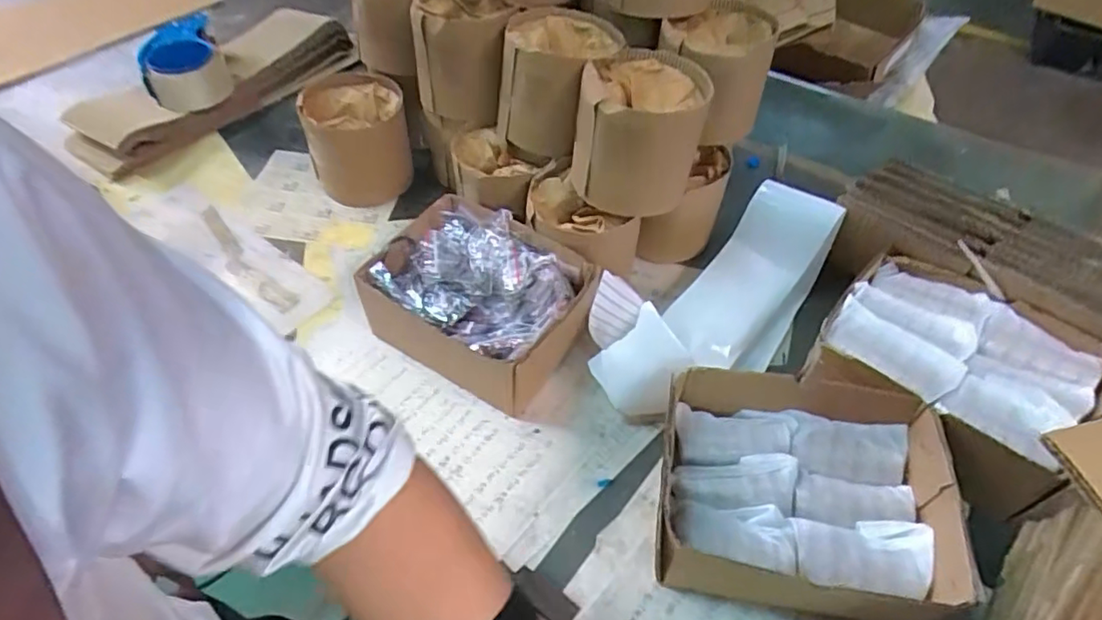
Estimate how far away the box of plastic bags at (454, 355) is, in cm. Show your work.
Edges: (371, 256), (557, 366)
Actual span ≈ 21.6 cm
Span in the image = √((557 - 371)² + (366 - 256)²) = 216 px
Focal length ≈ 600 px
Depth = focal length × actual span / span in the image = 600 × 21.6 / 216 = 60.0 cm
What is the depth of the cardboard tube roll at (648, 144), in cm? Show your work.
Edges: (640, 49), (640, 218)
Actual span ≈ 16.8 cm
Span in the image = 218 - 49 = 169 px
Depth = focal length × actual span / span in the image = 600 × 16.8 / 169 = 59.6 cm
